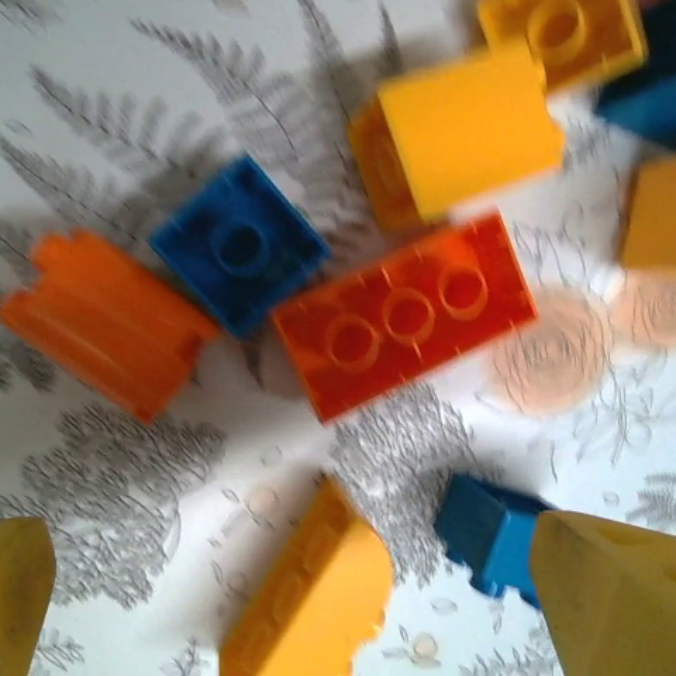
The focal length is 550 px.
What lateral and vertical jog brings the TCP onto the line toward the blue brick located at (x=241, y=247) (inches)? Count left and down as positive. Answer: (0.5, -1.3)
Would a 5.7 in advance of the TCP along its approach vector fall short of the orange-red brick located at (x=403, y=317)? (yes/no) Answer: No
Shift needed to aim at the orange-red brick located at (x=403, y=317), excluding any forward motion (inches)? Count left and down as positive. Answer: (-1.2, -0.6)
